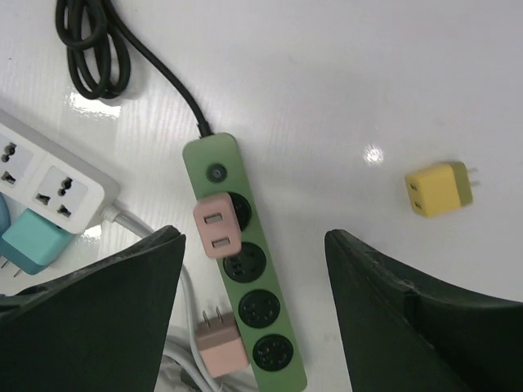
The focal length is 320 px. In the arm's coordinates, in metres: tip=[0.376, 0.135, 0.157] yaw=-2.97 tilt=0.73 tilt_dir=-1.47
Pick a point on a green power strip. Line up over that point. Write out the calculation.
Green power strip: pixel (213, 159)
Where the gripper would land: (247, 195)
Error right in the image: about -0.027 m
Error up in the image: about 0.030 m
Image right, in the arm's axes = (cos(yaw), sin(yaw)) = (cos(-2.97), sin(-2.97)) = (-0.985, -0.171)
Image up, in the arm's axes = (-sin(yaw), cos(yaw)) = (0.171, -0.985)
Move = error right * image right + error up * image up = -0.027 * (-0.985, -0.171) + 0.030 * (0.171, -0.985) = (0.032, -0.025) m
New position = tip + move = (0.376, 0.135) + (0.032, -0.025) = (0.408, 0.110) m
Distance to move = sqrt(0.032^2 + (-0.025)^2) = 0.041 m
Lined up before moving (within 0.02 m)? 0.041 >= 0.02, so no
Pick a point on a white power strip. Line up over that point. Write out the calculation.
White power strip: pixel (42, 175)
Where the gripper would land: (247, 195)
Error right in the image: about -0.162 m
Error up in the image: about 0.017 m
Image right, in the arm's axes = (cos(yaw), sin(yaw)) = (cos(-2.97), sin(-2.97)) = (-0.985, -0.171)
Image up, in the arm's axes = (-sin(yaw), cos(yaw)) = (0.171, -0.985)
Move = error right * image right + error up * image up = -0.162 * (-0.985, -0.171) + 0.017 * (0.171, -0.985) = (0.162, 0.011) m
New position = tip + move = (0.376, 0.135) + (0.162, 0.011) = (0.538, 0.146) m
Distance to move = sqrt(0.162^2 + 0.011^2) = 0.162 m
Lined up before moving (within 0.02 m)? 0.162 >= 0.02, so no
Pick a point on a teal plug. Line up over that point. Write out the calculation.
Teal plug: pixel (33, 242)
Where the gripper would land: (247, 195)
Error right in the image: about -0.177 m
Error up in the image: about -0.039 m
Image right, in the arm's axes = (cos(yaw), sin(yaw)) = (cos(-2.97), sin(-2.97)) = (-0.985, -0.171)
Image up, in the arm's axes = (-sin(yaw), cos(yaw)) = (0.171, -0.985)
Move = error right * image right + error up * image up = -0.177 * (-0.985, -0.171) + (-0.039) * (0.171, -0.985) = (0.168, 0.069) m
New position = tip + move = (0.376, 0.135) + (0.168, 0.069) = (0.544, 0.204) m
Distance to move = sqrt(0.168^2 + 0.069^2) = 0.182 m
Lined up before moving (within 0.02 m)? 0.182 >= 0.02, so no
